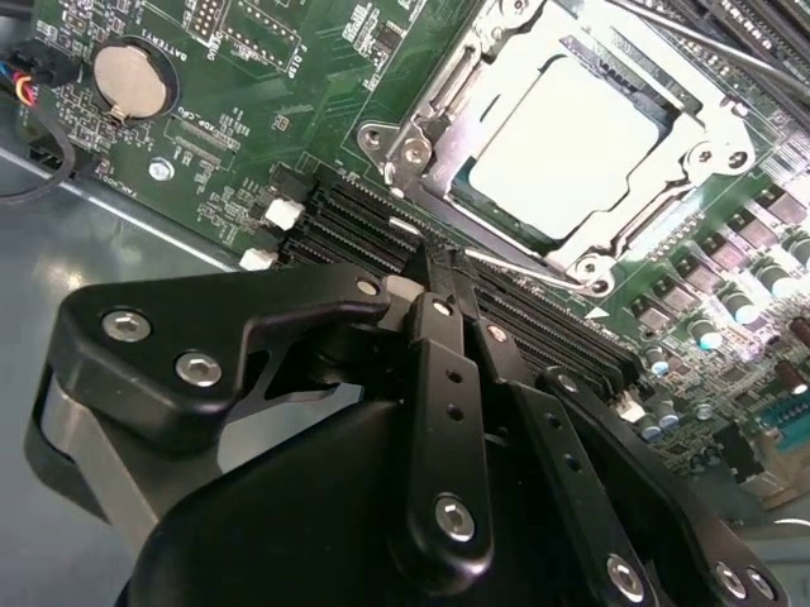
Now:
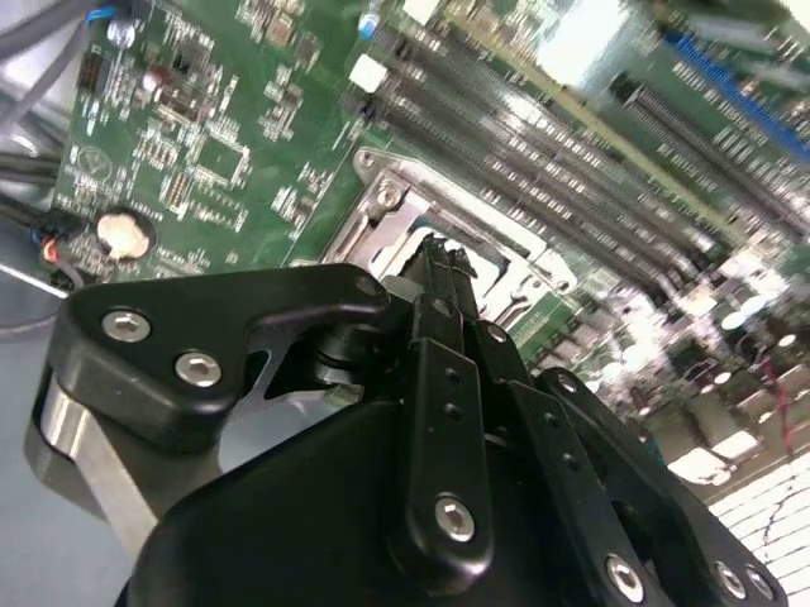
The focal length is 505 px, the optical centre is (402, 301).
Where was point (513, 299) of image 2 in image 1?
[667, 181]
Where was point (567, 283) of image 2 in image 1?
[744, 158]
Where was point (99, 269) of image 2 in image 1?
[97, 144]
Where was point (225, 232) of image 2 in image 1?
[275, 78]
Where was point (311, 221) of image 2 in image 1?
[397, 60]
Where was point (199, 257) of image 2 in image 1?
[235, 121]
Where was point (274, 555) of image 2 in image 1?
on the gripper
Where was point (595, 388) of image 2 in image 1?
[752, 315]
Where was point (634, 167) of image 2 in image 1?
out of view
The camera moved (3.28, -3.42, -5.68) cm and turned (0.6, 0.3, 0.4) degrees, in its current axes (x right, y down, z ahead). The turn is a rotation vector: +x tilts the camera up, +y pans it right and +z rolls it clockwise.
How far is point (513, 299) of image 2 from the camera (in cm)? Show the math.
In image 1: (667, 181)
Lens distortion: small
Without the rotation = (667, 181) rotated by (-0.6, -0.3, -0.4) degrees = (662, 185)
Disparity in x = 662 − 513 = 149 px
Pixels from centre = 662 − 402 = 260 px
Depth = (focal length × move right − pixels from centre × move ahead) / disparity = (505 × 3.28 − 260 × (-5.68)) / 149 = (1656.4 − (-1476.8)) / 149 = 3133.2 / 149 = 21.0 cm
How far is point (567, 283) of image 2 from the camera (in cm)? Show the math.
In image 1: (744, 158)
Lens distortion: small
Without the rotation = (744, 158) rotated by (-0.6, -0.3, -0.4) degrees = (738, 162)
Disparity in x = 738 − 567 = 171 px
Pixels from centre = 738 − 402 = 336 px
Depth = (focal length × move right − pixels from centre × move ahead) / disparity = (505 × 3.28 − 336 × (-5.68)) / 171 = (1656.4 − (-1908.48)) / 171 = 3564.88 / 171 = 20.8 cm
